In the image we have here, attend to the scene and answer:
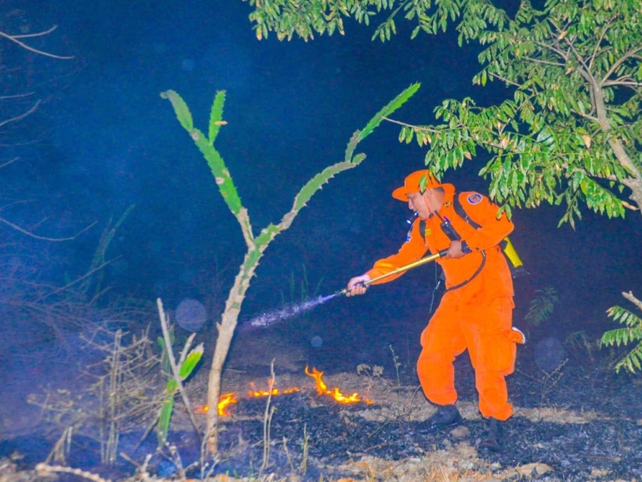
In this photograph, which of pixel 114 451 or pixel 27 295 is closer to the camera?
pixel 114 451

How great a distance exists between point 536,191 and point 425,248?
1644 millimetres

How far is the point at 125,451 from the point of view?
373 centimetres

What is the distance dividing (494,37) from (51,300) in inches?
182

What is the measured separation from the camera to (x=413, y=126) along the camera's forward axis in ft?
11.9

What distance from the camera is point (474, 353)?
184 inches

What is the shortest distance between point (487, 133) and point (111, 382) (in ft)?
9.47

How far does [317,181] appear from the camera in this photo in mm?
3270

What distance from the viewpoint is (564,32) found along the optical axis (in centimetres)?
388

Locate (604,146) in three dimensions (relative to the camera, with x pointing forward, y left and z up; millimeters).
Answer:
(3632, -1864, 622)

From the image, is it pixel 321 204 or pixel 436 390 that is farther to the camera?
pixel 321 204

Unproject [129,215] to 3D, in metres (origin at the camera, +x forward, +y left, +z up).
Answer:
(9.84, 3.38, 0.45)

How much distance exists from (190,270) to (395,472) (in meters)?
7.73

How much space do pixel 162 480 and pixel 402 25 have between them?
305 inches

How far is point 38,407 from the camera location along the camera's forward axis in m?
4.40

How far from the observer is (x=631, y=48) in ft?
12.7

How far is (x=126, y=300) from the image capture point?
21.0ft

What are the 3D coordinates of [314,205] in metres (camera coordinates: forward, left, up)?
(11.99, 0.14, 0.76)

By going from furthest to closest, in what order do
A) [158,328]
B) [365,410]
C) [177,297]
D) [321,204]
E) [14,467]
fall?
[321,204] > [177,297] > [158,328] > [365,410] > [14,467]

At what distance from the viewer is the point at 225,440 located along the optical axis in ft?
13.9

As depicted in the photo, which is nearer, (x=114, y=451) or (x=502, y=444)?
(x=114, y=451)

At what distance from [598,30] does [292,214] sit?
2587 millimetres

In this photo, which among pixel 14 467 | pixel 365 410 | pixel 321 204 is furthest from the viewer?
pixel 321 204
